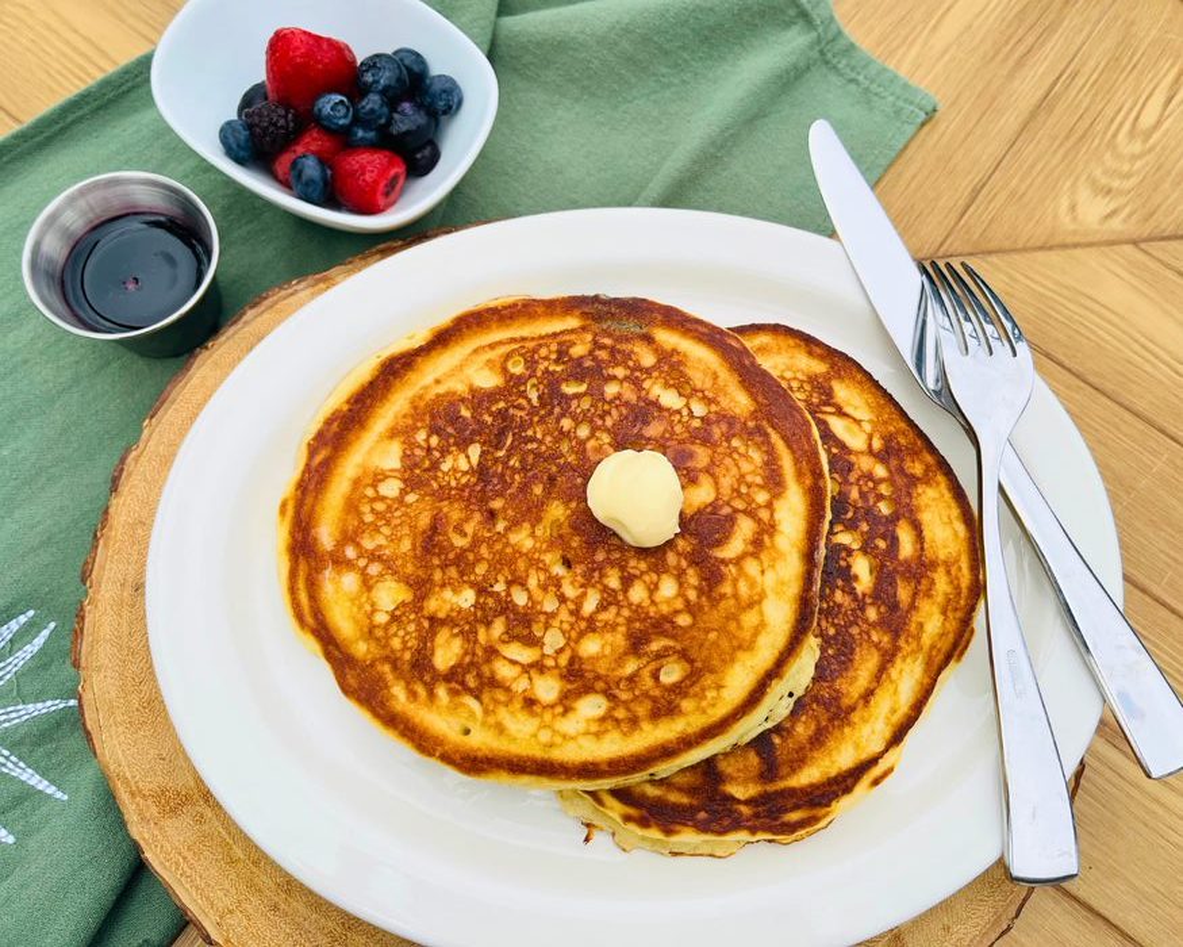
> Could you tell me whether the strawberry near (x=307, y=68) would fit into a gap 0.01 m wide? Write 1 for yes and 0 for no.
0
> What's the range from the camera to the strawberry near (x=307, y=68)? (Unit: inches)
17.3 in
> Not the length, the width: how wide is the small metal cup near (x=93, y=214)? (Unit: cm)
6.2 cm
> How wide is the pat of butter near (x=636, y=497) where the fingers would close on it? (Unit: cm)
2.9 cm
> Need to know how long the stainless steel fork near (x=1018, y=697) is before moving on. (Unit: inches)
7.3 in
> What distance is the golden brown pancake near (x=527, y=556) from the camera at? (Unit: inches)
15.2 in
